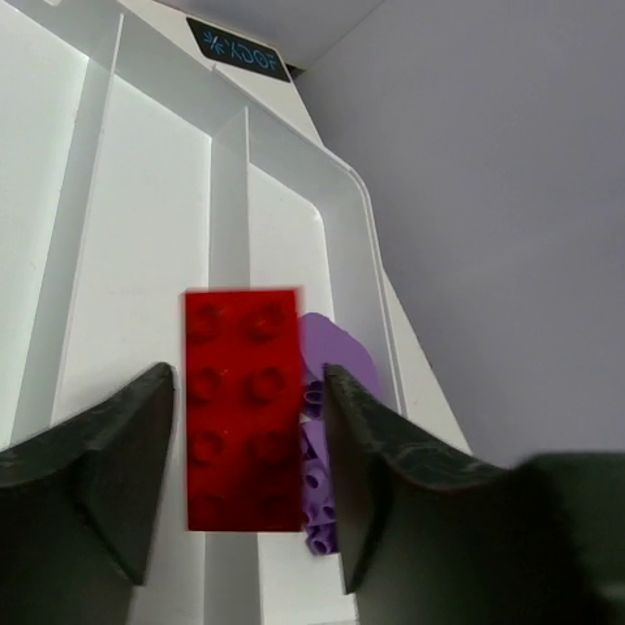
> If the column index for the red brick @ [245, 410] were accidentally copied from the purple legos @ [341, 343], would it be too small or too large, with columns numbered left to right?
too large
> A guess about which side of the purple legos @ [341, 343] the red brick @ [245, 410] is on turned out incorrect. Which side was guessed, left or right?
right
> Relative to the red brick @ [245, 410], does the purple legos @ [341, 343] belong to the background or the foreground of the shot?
the background
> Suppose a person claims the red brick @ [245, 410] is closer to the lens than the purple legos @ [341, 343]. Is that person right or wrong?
right
